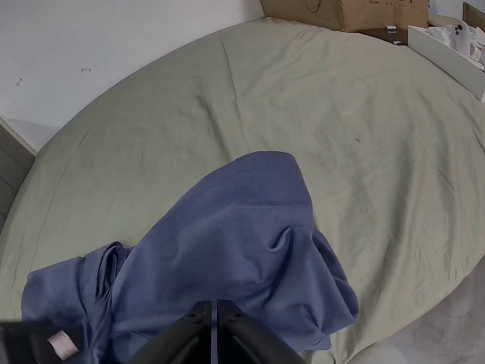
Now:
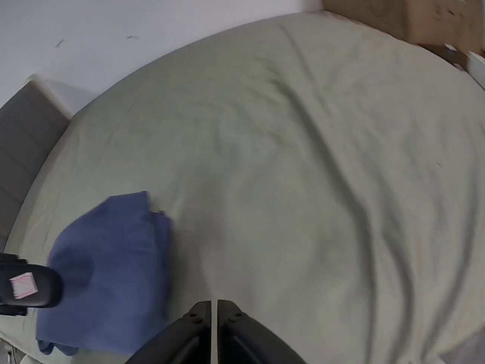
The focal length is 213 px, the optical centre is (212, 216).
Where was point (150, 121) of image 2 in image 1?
[95, 153]
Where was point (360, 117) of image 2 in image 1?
[272, 115]
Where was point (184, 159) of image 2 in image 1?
[115, 185]
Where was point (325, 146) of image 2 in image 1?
[232, 151]
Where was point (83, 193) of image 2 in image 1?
[42, 227]
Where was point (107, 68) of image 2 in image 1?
[64, 103]
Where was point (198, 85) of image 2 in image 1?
[135, 112]
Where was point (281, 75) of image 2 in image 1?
[205, 90]
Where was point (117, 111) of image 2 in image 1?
[72, 145]
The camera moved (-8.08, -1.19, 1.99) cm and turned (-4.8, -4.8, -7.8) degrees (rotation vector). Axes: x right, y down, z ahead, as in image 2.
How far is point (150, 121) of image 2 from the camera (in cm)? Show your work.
Match in image 1: (95, 153)
Lens distortion: too large to triangulate
Depth ≈ 44.3 cm
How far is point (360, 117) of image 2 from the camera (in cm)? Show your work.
Match in image 1: (272, 115)
Lens distortion: too large to triangulate
Depth ≈ 23.3 cm
